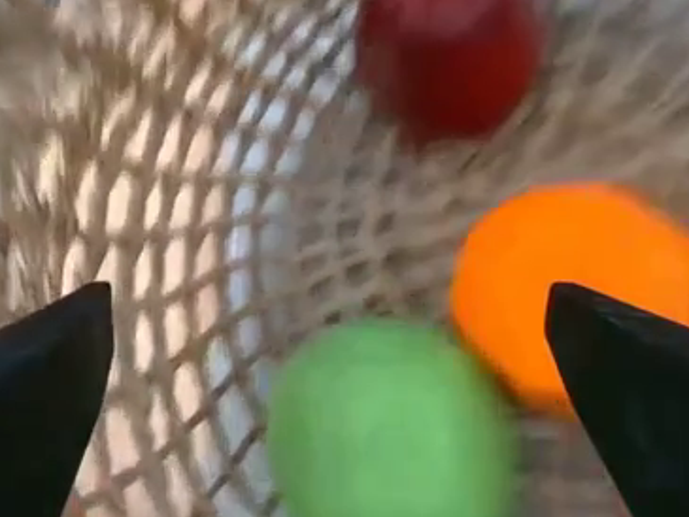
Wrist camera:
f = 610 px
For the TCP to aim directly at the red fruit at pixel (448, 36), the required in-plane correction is 4.7 centimeters to the right and 3.4 centimeters up.
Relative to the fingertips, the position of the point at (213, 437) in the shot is lower.
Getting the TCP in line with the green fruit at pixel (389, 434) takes 2.0 centimeters to the right and 6.7 centimeters down.
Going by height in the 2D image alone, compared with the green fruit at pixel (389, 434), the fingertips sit higher.
